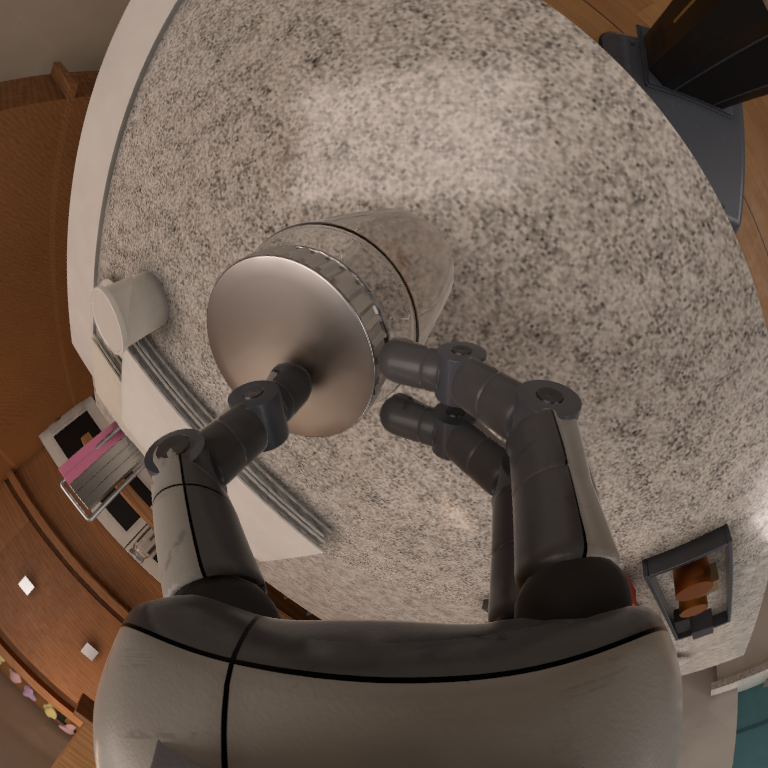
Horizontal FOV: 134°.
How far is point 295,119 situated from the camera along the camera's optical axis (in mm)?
212

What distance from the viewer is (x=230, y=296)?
121 millimetres

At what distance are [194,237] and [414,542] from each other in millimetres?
511

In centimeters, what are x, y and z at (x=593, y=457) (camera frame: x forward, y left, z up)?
(27.3, -20.6, -7.2)

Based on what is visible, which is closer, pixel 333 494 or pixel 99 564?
pixel 333 494

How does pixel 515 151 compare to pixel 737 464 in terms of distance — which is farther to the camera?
pixel 737 464

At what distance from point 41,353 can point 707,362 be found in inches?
89.24

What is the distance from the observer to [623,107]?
124 mm

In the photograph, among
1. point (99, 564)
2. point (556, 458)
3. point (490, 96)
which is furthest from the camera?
point (99, 564)

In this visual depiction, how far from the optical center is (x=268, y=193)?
259 mm

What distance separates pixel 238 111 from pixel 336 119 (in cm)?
11.5

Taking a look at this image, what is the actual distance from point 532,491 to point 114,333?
0.493 metres

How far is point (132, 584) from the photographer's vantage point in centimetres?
153.6

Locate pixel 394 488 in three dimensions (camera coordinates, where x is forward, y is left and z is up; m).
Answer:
(0.403, -0.013, -0.132)

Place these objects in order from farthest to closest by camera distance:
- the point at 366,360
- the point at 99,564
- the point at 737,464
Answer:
the point at 99,564
the point at 737,464
the point at 366,360

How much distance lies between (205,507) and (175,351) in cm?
48.7

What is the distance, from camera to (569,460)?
5.6cm

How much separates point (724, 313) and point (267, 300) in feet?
1.051

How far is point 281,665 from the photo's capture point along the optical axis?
0.077 ft

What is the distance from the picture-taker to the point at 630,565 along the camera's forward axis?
1.067ft

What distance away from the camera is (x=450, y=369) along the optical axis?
97 mm

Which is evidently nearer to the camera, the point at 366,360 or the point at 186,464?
the point at 186,464

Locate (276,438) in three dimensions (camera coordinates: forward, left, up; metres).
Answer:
(0.106, 0.036, -0.018)
